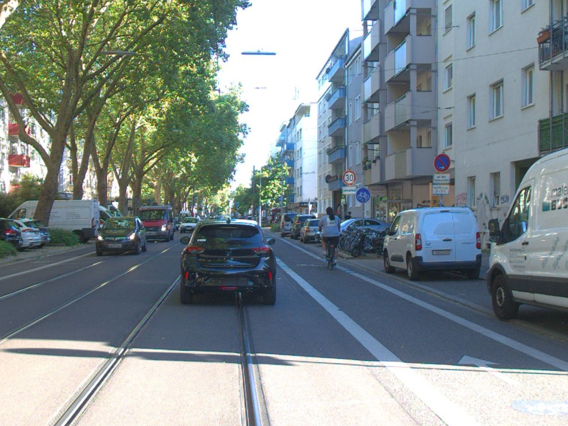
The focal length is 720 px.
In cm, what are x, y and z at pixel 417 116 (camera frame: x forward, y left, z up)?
(3795, -695, 478)

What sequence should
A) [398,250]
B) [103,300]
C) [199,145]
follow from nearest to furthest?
[103,300] < [398,250] < [199,145]

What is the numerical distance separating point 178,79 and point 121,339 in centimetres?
4571

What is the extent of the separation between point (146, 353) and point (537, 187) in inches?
241

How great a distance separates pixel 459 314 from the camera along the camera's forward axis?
11858 millimetres

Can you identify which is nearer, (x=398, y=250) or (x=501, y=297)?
(x=501, y=297)

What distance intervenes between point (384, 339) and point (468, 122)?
25.2 m

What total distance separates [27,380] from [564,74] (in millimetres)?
21450

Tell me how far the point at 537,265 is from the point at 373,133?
36.8 metres

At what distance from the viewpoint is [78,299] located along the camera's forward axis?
13.0 metres

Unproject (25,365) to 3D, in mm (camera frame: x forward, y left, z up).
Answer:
(7300, 2661, -1498)

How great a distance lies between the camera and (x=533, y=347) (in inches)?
352

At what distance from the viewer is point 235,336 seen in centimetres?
910

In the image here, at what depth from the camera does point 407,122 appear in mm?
38484

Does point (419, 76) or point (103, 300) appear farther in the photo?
point (419, 76)

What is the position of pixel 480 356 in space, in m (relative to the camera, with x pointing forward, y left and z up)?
(8.25, -2.23, -1.55)

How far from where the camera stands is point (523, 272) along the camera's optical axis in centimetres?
1105

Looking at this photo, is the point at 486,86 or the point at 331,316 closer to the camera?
the point at 331,316

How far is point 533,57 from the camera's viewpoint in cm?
2566

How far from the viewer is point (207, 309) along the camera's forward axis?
11.8m

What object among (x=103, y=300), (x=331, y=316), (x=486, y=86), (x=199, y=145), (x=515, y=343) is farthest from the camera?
(x=199, y=145)

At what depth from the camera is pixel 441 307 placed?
12.8 m

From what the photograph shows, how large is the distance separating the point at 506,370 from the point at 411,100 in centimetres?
3156
